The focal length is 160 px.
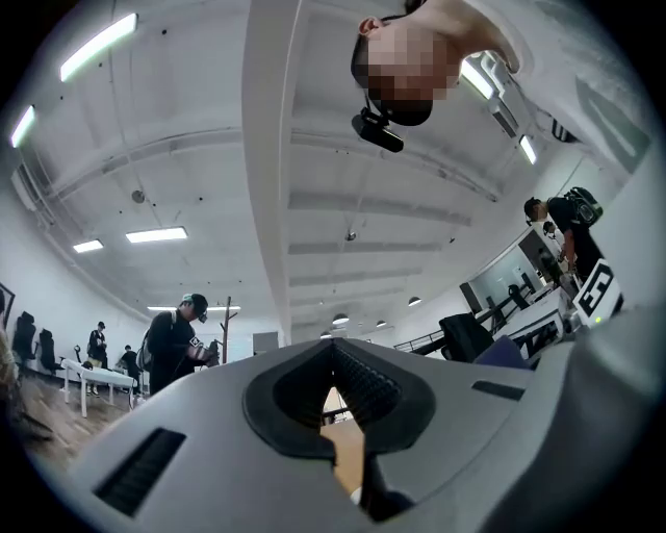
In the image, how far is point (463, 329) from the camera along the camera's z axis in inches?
40.91

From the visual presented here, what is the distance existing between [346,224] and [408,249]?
8.155 feet

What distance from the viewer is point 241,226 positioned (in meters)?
3.005

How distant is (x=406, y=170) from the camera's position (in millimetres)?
2562

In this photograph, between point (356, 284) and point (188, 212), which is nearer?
point (188, 212)

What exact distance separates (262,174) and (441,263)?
6818 millimetres

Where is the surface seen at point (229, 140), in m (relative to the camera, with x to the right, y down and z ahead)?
(-1.286, -1.560, 1.450)

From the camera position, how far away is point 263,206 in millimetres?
1103

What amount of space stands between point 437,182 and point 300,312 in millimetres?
6621

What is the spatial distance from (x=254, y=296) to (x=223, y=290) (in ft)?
3.708

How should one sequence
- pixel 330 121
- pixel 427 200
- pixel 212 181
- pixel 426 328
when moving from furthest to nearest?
pixel 426 328 > pixel 427 200 > pixel 212 181 > pixel 330 121

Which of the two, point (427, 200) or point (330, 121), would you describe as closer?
point (330, 121)

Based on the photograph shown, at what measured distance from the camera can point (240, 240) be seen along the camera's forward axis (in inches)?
130.42

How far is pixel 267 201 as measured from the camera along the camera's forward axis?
3.529ft

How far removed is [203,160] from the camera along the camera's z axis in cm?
171.1

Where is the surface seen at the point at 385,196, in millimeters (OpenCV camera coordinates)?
(1109, -1428, 3043)

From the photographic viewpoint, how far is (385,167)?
97.07 inches
